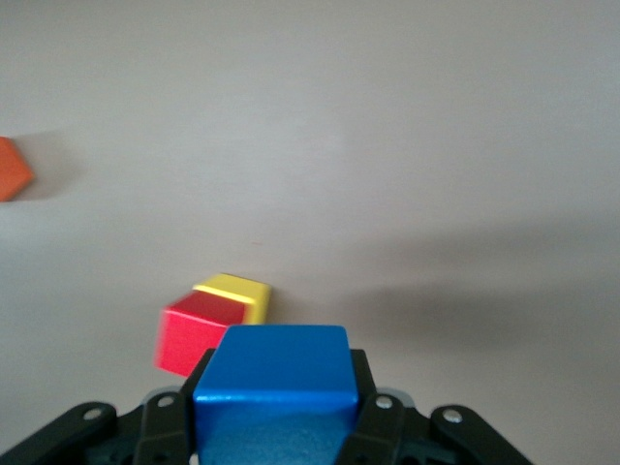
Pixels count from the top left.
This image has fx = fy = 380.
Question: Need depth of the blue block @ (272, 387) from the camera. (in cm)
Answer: 12 cm

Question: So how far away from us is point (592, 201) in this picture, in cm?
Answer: 30 cm

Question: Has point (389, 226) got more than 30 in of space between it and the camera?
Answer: No

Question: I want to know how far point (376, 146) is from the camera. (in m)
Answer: 0.33 m

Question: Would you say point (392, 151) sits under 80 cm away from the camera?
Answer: Yes

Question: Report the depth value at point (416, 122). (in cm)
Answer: 32 cm

